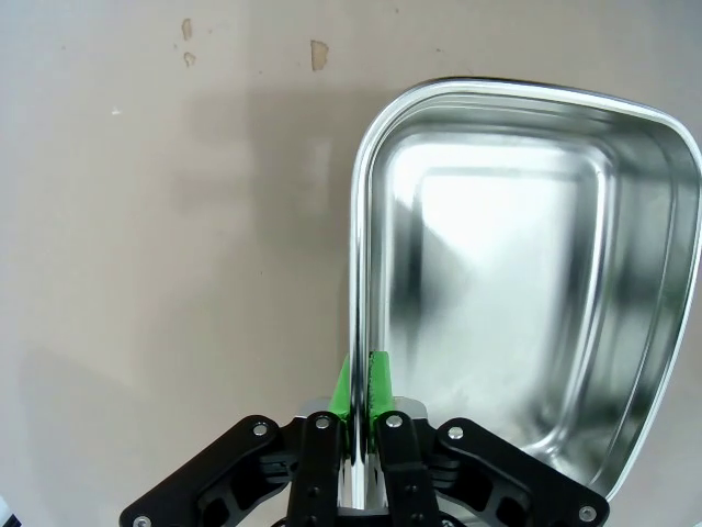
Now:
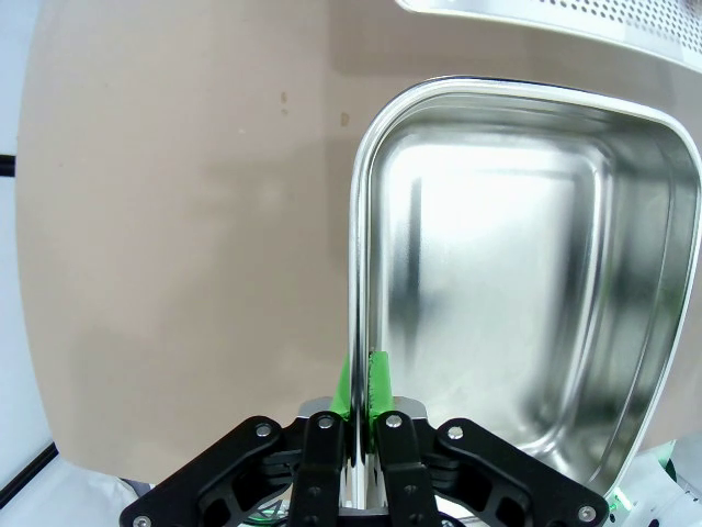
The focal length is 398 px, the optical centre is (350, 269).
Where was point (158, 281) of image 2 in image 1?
[51, 377]
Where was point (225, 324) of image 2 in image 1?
[155, 444]
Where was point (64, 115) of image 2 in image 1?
out of view
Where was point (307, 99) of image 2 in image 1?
[234, 22]
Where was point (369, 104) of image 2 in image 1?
[371, 18]
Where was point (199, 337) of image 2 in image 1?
[125, 456]
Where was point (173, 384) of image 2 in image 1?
[114, 501]
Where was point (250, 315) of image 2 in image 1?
[188, 436]
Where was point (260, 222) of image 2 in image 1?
[169, 288]
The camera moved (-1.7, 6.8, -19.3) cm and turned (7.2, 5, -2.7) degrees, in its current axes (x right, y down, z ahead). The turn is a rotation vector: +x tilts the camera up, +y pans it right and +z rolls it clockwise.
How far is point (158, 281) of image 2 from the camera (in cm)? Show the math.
Match in image 1: (51, 377)
Lens distortion: too large to triangulate
Depth by eye ~ 35.7 cm
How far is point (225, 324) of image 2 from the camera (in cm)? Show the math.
Match in image 1: (155, 444)
Lens distortion: too large to triangulate
Depth by eye ~ 36.7 cm
